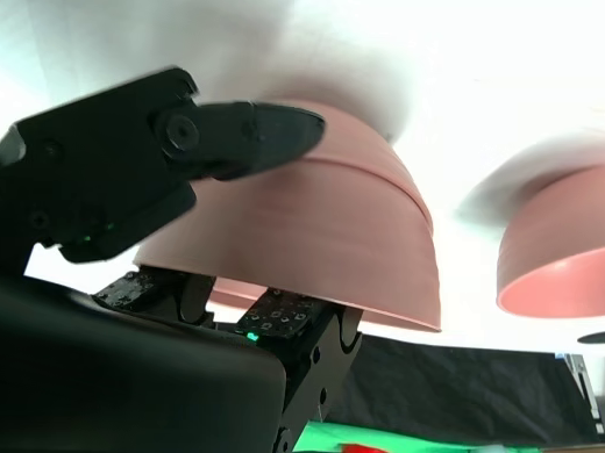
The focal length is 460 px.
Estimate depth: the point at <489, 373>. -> About 30.8 inches
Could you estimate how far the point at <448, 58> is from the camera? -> About 7.4 inches
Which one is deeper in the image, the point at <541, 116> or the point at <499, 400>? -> The point at <499, 400>
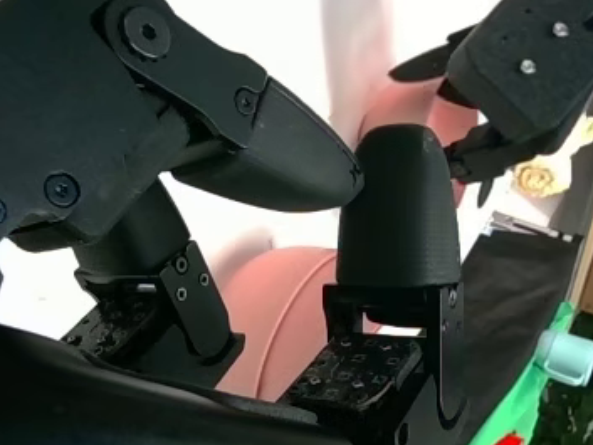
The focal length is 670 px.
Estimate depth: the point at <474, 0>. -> About 23.9 inches
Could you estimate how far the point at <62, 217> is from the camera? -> About 3.1 inches
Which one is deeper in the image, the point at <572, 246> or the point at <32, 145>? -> The point at <572, 246>
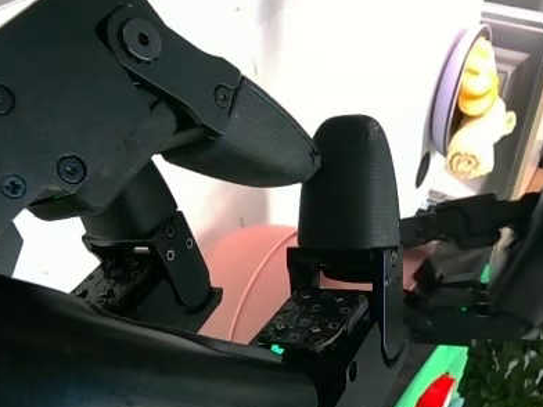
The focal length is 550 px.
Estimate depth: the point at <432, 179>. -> About 35.5 inches
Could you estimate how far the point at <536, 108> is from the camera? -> About 63.7 inches
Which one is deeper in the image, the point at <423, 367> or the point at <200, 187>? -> The point at <423, 367>
